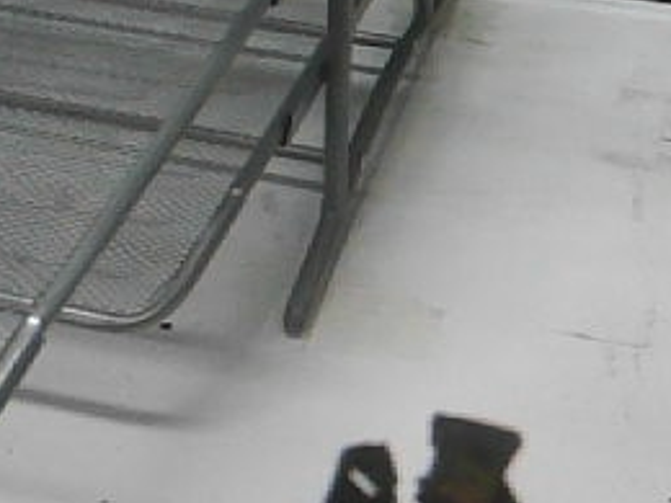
- Answer this for the image: the surface at [494, 112] closer to the camera than the surface at [230, 424]?
[1] Yes
[2] No
- 2
- Report the depth value at the surface at [427, 310].
[1] 0.141 metres
[2] 0.490 metres
[3] 0.263 metres
- 2
- What's the range from the camera to the surface at [411, 158]?
[1] 0.567 metres
[2] 0.323 metres
- 1
- Of the surface at [143, 488] and the surface at [517, 238], which sits deeper in the scene?
[1] the surface at [517, 238]
[2] the surface at [143, 488]
- 1
- Where along the depth axis is the surface at [571, 68], counting from the camera?
[1] 0.625 metres
[2] 2.888 metres
[3] 1.344 metres
- 1
- How long would a straight line from the surface at [143, 488] to the surface at [494, 112] be?
[1] 0.262 metres
[2] 1.176 metres
[3] 0.124 metres
[4] 0.556 metres
- 1
